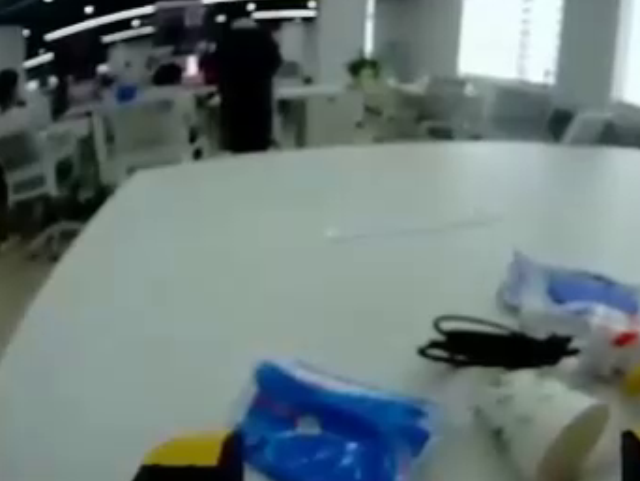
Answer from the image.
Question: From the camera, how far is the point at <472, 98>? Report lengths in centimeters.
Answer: 259.7

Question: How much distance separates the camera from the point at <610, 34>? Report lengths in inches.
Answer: 79.7

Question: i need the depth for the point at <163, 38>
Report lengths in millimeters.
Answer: 2749

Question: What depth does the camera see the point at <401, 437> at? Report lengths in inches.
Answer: 8.5

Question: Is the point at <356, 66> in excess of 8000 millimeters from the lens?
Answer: no

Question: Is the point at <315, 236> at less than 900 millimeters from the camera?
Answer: yes

